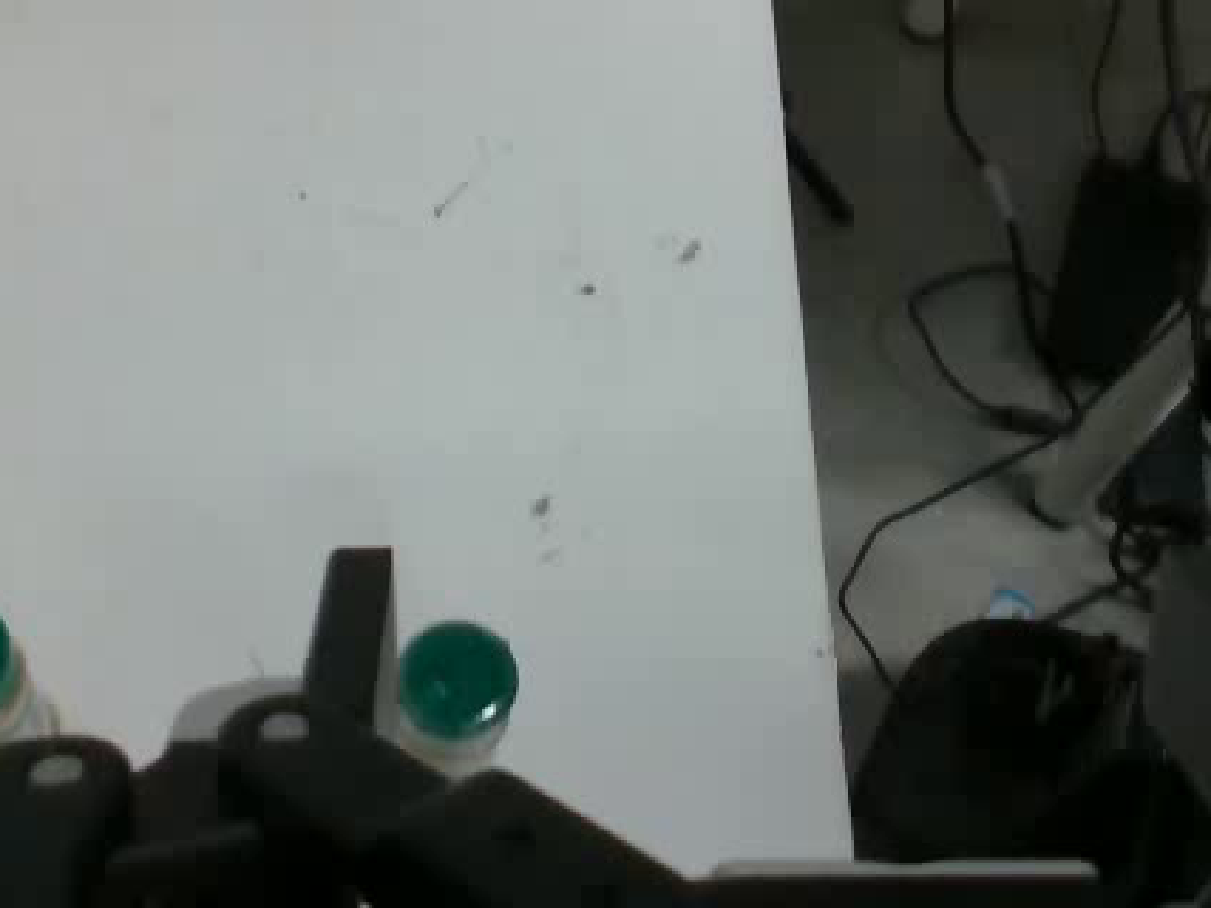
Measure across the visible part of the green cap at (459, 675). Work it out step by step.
Real size: about 3.5 cm
Edges: (459, 622), (459, 739)
Size in the image = 739 - 622 = 117 px
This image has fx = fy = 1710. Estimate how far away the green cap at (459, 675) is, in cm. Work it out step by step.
Distance = focal length * real size / size in the image = 1710 * 3.5 / 117 = 51.2 cm
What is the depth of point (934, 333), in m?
1.344
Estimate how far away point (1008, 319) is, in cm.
135.0
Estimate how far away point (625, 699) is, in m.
0.616
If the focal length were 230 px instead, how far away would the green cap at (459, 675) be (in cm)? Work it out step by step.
Distance = focal length * real size / size in the image = 230 * 3.5 / 117 = 6.9 cm
